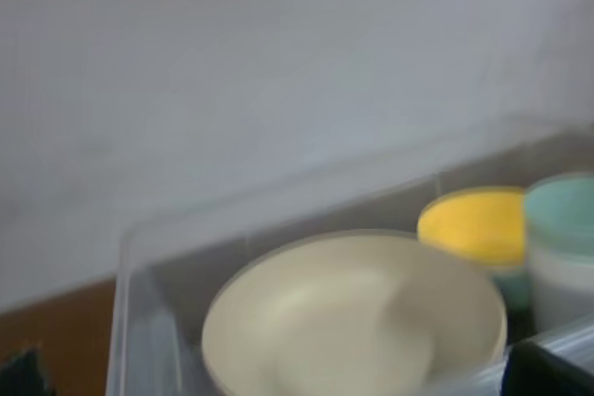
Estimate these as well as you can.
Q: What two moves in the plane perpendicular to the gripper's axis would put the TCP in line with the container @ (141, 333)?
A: Left by 8.4 cm and down by 12.6 cm.
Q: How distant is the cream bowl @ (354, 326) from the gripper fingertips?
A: 29.9 cm.
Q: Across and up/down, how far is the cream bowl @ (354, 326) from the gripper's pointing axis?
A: Right by 5.8 cm and down by 18.5 cm.
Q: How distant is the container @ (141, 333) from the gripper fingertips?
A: 21.4 cm.
